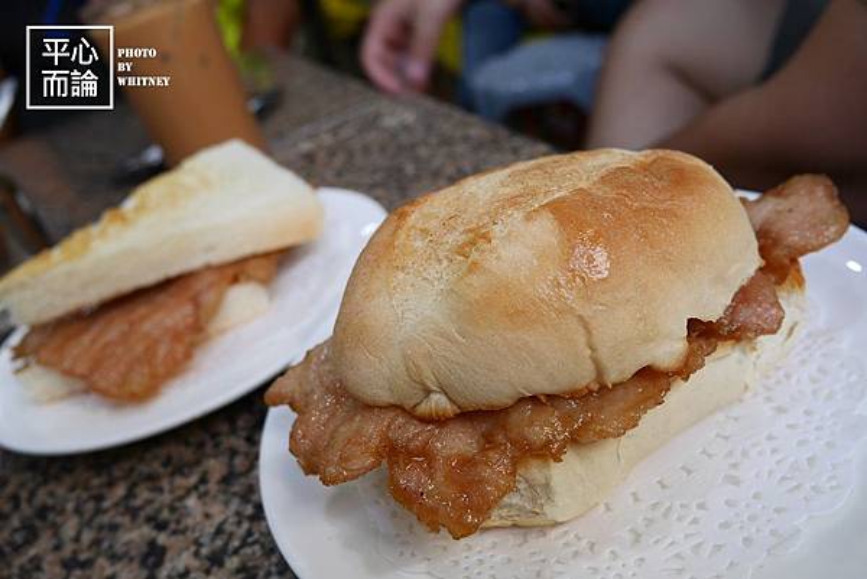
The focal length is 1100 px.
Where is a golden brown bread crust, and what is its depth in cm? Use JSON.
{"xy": [541, 282], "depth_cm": 26.1}
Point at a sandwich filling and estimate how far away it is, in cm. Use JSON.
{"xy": [539, 423], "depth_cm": 26.6}
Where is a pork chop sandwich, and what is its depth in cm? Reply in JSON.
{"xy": [552, 332], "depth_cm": 26.1}
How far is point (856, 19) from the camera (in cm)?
35.1
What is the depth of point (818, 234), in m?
0.296
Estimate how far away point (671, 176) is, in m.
0.282
